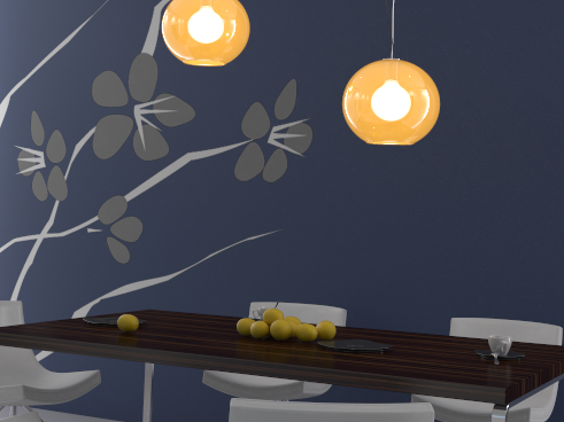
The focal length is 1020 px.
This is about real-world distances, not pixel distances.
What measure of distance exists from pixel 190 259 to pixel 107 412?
108 cm

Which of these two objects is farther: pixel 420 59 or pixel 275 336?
pixel 420 59

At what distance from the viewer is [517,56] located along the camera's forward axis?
503 centimetres

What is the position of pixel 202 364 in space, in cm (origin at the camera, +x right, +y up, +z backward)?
(-26, -50, -342)

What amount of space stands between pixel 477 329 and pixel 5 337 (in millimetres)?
2111

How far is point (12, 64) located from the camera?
6.62 m

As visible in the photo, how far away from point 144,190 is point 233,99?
805mm

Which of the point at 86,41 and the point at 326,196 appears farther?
the point at 86,41

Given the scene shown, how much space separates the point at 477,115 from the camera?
16.8ft

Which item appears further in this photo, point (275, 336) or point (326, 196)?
point (326, 196)

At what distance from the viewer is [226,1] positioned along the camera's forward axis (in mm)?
3983

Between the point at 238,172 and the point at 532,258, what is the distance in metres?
1.74

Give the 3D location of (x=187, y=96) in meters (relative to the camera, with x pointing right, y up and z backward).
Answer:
(-0.55, 0.67, -5.97)

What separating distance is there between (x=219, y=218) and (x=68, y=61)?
1.51m

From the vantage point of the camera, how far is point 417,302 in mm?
5270

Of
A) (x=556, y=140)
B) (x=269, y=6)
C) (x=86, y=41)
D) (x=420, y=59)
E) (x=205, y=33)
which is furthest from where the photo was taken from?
(x=86, y=41)

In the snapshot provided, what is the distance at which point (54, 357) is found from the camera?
21.0 feet

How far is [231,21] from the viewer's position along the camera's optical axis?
156 inches

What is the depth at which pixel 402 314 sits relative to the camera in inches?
209

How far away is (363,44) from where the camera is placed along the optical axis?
17.8ft

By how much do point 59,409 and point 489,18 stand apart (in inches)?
138

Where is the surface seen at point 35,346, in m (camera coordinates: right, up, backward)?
(-0.89, -0.49, -3.76)

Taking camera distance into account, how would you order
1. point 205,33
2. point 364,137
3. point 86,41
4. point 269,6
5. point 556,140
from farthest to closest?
1. point 86,41
2. point 269,6
3. point 556,140
4. point 205,33
5. point 364,137
